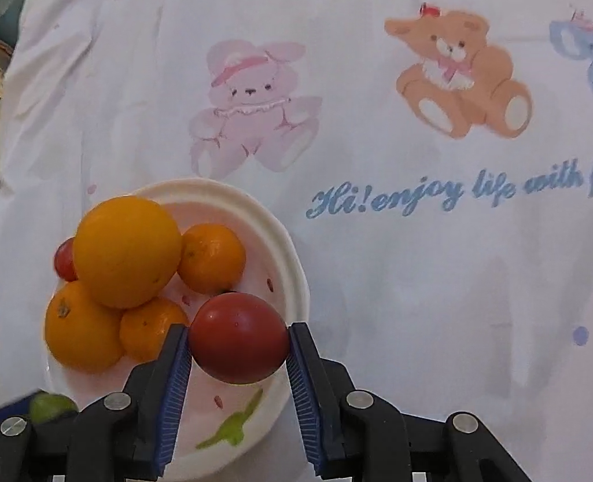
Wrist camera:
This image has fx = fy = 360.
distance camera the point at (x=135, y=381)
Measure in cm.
about 8.7 centimeters
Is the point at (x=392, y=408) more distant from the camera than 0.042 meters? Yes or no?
yes
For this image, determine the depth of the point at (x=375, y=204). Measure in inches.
about 8.2 inches
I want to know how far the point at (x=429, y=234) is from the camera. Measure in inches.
about 7.6 inches
